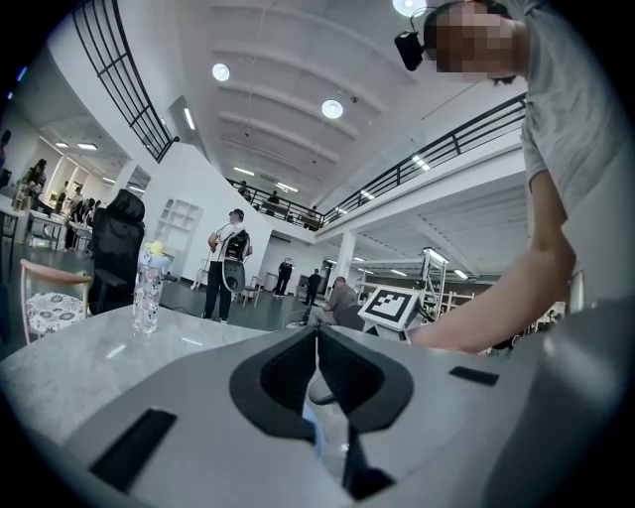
How far away does the surface at (295, 132) sit from the point where this was shot? (Unit: m) A rough figure will do. Return JSON. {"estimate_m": 4.9}
Need depth of the surface at (360, 149) from the camera. (Unit: m) A rough figure will do. Return JSON. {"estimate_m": 4.5}
Please compute the straight-line distance between the surface at (187, 198) and the surface at (295, 132). (Unit: m) A rough figure will do. Return JSON. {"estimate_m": 4.5}
What's the camera depth reading for the surface at (344, 230)? (Unit: m) A rough figure will do. Return JSON. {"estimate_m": 3.8}
Between the surface at (289, 190) and the surface at (193, 170), what's closest to the camera? Return JSON. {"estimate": "surface at (193, 170)"}
What is the distance between the surface at (360, 149) and the surface at (193, 170), measured point to point? (Unit: m) A rough figure will do. Return JSON. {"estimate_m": 5.2}
